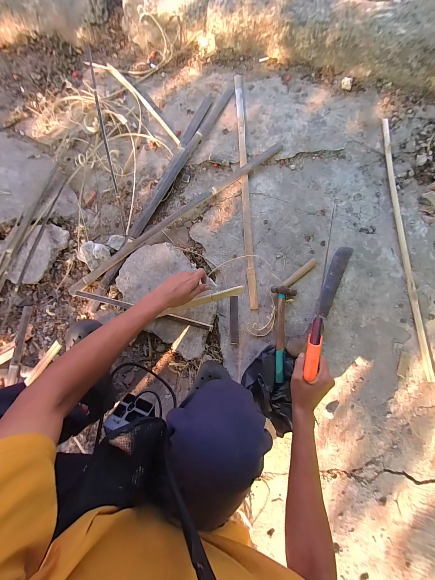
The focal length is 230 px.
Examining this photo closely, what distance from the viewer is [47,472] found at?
239mm

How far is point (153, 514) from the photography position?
1.110 feet

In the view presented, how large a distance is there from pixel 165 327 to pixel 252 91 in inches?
37.33

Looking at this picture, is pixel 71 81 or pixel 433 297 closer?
pixel 433 297

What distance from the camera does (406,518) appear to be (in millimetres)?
618

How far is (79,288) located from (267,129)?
2.857ft

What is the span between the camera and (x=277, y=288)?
693 mm

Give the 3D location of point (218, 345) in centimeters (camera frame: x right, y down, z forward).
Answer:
(0.3, 17.3, 70.5)

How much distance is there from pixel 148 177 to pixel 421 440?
119.9 centimetres

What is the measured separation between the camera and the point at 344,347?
0.701 m

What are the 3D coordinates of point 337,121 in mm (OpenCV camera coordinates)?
(450, -634, 851)

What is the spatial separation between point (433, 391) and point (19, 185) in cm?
148.2

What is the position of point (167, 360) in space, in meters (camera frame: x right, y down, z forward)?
(-0.157, 0.222, 0.717)

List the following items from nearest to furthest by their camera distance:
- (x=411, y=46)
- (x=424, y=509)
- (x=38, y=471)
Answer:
(x=38, y=471) < (x=424, y=509) < (x=411, y=46)

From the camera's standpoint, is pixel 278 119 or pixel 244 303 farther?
pixel 278 119

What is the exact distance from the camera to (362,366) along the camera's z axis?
0.689 metres

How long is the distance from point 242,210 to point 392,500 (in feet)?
3.142

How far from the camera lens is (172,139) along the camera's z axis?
84.9cm

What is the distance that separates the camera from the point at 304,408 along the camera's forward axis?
0.485 meters

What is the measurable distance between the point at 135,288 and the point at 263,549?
81.8 cm

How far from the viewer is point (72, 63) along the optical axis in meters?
0.918

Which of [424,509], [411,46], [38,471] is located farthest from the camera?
[411,46]

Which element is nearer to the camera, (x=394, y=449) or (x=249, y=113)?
(x=394, y=449)
